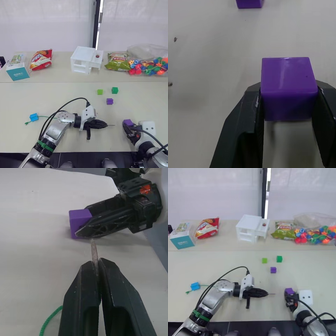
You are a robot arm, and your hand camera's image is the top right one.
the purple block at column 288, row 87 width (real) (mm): 29
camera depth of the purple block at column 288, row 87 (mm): 78
